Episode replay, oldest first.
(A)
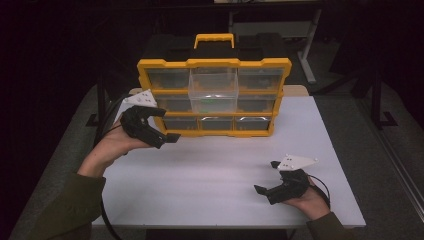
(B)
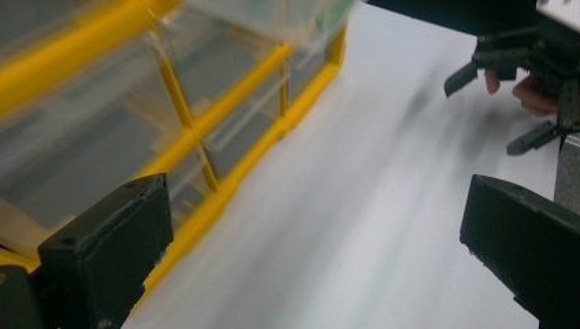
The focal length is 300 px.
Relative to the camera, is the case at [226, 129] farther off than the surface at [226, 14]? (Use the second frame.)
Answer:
yes
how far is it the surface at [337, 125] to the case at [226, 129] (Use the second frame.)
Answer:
Around 18.0 cm, point to point.
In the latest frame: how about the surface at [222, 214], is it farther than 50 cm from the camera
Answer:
no
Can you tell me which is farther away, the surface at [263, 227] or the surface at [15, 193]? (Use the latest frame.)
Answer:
The surface at [263, 227] is the farther one.
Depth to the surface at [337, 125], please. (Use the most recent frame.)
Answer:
About 38.5 cm from the camera.
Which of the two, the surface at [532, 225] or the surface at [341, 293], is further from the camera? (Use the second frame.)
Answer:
Farther: the surface at [341, 293]
